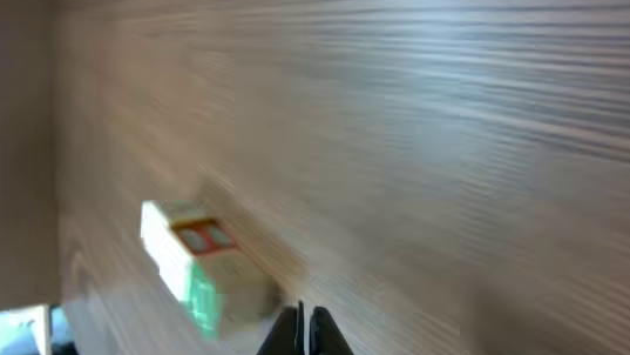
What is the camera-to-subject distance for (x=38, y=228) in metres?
0.61

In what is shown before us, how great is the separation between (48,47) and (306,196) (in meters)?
0.57

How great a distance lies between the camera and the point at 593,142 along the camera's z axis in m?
0.09

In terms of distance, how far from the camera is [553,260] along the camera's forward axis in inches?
3.74

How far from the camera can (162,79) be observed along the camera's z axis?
0.26 meters

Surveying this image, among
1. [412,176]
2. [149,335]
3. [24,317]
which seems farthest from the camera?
[24,317]

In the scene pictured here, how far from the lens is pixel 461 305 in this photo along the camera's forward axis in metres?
0.11

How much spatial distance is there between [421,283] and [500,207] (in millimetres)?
36

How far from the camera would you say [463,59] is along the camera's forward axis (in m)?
0.11

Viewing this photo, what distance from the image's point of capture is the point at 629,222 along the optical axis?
8.4 cm

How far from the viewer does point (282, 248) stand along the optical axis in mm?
175

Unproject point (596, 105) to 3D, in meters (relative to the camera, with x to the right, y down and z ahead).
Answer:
(0.064, -0.016, 0.087)

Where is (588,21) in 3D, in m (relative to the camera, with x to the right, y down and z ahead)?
(0.062, -0.035, 0.087)

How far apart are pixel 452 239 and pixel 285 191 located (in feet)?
0.26

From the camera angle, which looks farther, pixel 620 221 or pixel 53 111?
pixel 53 111

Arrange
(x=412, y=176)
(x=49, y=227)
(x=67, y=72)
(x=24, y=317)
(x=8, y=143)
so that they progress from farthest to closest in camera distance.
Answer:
(x=24, y=317) > (x=49, y=227) > (x=8, y=143) > (x=67, y=72) > (x=412, y=176)

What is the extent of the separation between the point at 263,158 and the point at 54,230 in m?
0.61

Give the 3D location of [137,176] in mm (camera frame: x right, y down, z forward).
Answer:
(-146, 0, 309)

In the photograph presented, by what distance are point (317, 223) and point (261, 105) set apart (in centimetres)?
6.3

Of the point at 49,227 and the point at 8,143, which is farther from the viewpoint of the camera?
the point at 49,227

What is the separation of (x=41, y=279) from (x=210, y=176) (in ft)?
2.00

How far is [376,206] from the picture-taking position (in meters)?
0.13

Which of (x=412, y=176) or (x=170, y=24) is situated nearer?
(x=412, y=176)
